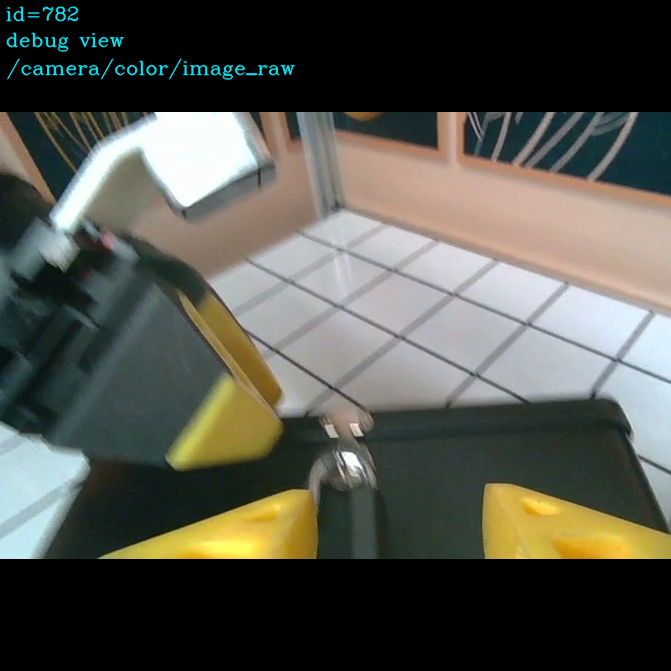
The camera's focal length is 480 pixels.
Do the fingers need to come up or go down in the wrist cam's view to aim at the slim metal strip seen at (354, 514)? Down
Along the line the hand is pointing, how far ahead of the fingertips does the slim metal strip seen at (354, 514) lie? 0.057 meters
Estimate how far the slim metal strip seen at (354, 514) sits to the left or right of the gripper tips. 0.014 meters to the left
